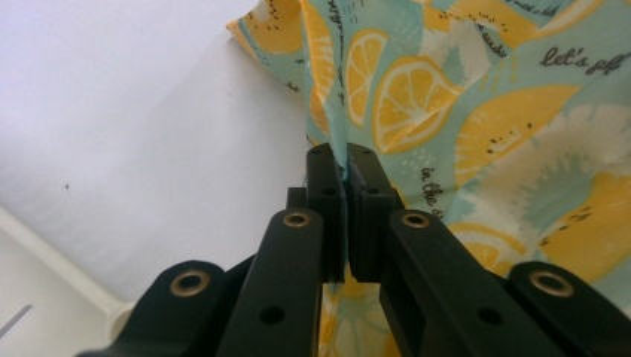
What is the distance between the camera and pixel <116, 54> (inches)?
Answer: Approximately 7.5in.
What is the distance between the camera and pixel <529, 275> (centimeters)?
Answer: The camera is 6.1cm from pixel <529, 275>.
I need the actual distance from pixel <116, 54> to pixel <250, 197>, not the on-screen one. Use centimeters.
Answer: Close to 12.2cm.
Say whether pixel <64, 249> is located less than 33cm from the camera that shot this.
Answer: Yes
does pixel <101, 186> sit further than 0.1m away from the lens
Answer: Yes
